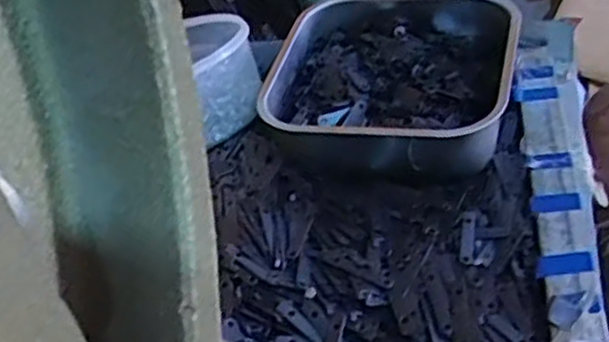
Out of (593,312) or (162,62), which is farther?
(593,312)

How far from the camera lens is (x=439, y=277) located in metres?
0.487

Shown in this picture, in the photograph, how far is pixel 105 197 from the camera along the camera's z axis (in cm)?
17.8

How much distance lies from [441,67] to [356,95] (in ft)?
0.242

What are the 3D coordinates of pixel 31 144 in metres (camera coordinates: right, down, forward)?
(-0.057, -0.006, 0.171)

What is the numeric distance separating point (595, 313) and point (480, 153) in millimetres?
152

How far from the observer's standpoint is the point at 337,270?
501mm

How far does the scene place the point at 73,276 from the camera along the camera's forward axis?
182 millimetres

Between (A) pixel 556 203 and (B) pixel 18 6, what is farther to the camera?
(A) pixel 556 203

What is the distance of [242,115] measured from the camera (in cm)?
65.2

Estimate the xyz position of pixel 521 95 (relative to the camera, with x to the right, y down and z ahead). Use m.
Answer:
(0.168, -0.058, 0.619)

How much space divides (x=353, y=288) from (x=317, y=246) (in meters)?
0.048

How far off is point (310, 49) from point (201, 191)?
1.684 feet

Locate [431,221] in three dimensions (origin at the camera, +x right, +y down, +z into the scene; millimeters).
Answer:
(84, 33, 529)

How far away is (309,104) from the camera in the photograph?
0.612m

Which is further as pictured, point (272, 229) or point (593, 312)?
point (272, 229)

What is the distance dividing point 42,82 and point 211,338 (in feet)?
0.220

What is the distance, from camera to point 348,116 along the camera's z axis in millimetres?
589

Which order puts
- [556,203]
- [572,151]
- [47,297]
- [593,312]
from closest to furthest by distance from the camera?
[47,297], [593,312], [556,203], [572,151]

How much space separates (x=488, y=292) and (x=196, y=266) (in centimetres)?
32.9

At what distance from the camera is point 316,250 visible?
52.1 cm

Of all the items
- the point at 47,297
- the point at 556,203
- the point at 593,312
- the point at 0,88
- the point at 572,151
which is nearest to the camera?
the point at 47,297

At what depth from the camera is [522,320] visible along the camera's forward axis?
45.9cm
